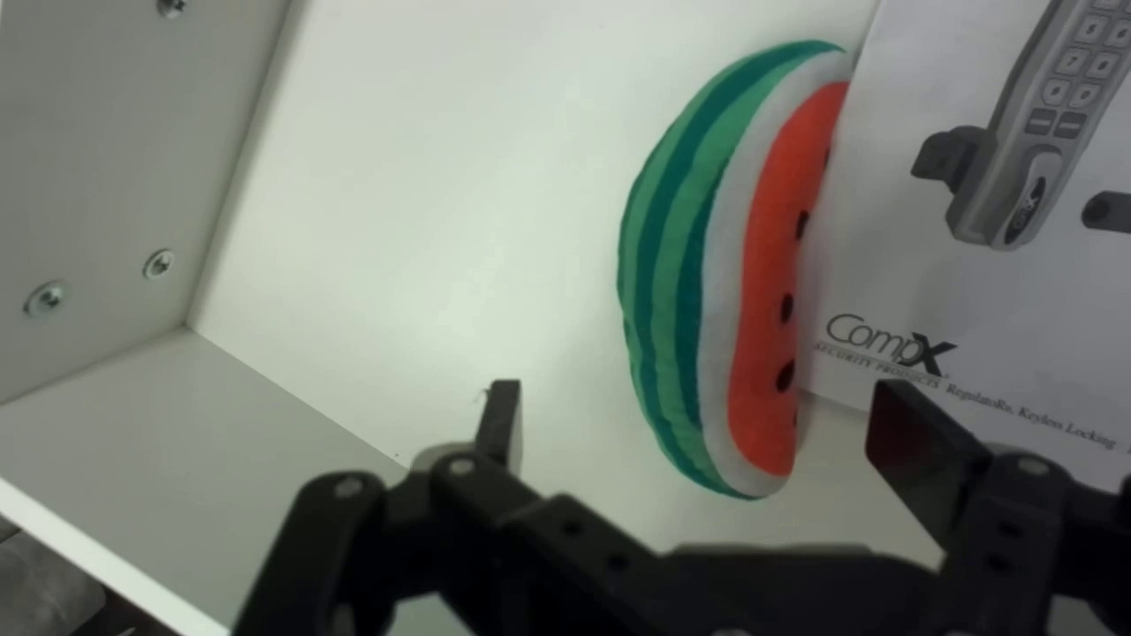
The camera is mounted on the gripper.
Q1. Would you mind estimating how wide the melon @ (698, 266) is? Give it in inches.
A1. Around 1.8 inches across.

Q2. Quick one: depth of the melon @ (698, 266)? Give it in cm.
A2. It's roughly 15.1 centimeters from the lens.

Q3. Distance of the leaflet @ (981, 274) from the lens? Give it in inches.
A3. It's about 7.3 inches away.

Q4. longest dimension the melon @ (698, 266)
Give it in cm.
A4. Around 11.9 centimeters long.

